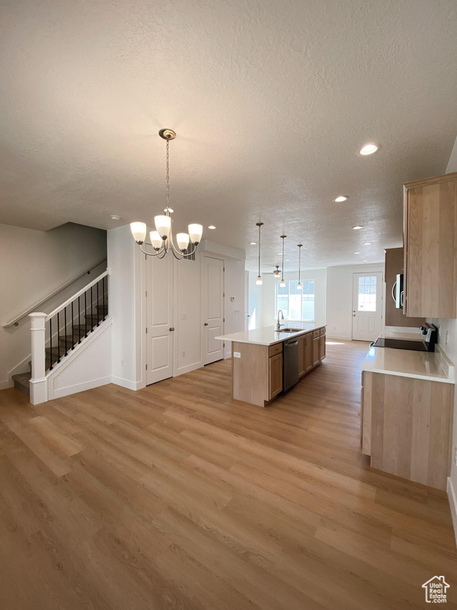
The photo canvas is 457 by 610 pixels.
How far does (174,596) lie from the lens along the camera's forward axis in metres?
1.22

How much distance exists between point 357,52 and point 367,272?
8217 millimetres

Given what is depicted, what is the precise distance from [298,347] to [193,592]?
338cm

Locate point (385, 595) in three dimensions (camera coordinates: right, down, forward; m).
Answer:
(0.79, 1.45, 1.23)

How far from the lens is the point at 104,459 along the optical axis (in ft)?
7.48

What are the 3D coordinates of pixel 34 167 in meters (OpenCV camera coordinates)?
(-1.82, -1.29, 2.31)

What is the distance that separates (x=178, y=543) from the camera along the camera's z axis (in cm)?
149

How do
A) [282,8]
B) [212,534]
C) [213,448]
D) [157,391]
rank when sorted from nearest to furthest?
[282,8], [212,534], [213,448], [157,391]

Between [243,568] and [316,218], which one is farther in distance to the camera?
[316,218]

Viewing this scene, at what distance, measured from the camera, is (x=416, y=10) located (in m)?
1.05

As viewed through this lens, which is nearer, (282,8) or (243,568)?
(282,8)

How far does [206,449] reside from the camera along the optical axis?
2.42 metres

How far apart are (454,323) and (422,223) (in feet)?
2.64

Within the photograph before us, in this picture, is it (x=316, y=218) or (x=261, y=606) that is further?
(x=316, y=218)

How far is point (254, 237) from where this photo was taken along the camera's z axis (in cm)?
486

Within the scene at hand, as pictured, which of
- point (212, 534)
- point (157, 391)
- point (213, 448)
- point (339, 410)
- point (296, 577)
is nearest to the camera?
point (296, 577)

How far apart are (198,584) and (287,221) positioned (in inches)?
155

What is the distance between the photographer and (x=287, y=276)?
34.0 feet

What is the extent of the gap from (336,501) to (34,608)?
1842 mm

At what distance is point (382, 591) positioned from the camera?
1242mm

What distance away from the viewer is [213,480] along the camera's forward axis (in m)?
2.02

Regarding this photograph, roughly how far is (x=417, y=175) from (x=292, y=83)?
6.19ft

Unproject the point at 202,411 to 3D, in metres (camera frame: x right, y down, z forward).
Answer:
(-0.34, 1.41, 3.27)
